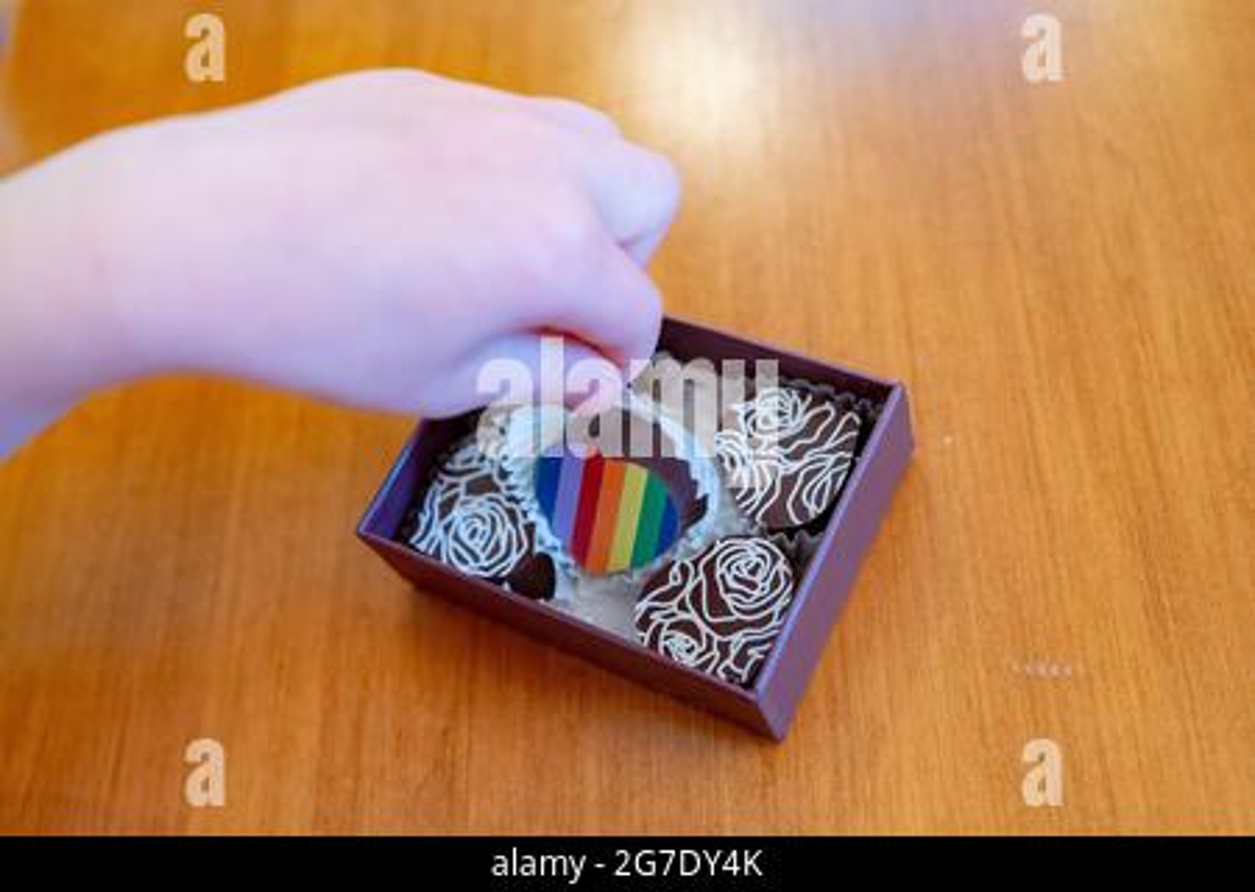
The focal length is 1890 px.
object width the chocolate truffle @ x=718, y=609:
4 cm
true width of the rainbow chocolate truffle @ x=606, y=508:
4 cm
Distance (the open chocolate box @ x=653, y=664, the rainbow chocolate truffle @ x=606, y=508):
4 cm
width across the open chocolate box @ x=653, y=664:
11 cm
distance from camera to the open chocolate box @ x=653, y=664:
41 cm
